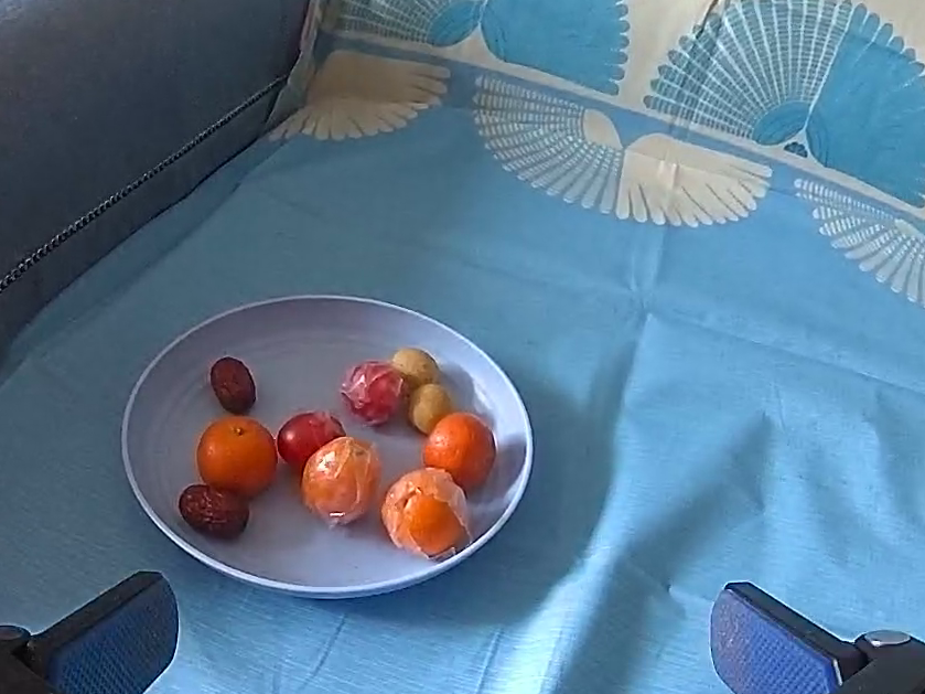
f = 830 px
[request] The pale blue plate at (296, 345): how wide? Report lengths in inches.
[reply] 8 inches
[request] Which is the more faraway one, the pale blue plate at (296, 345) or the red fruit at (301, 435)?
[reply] the pale blue plate
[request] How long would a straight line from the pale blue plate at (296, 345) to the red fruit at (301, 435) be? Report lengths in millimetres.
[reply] 83 millimetres
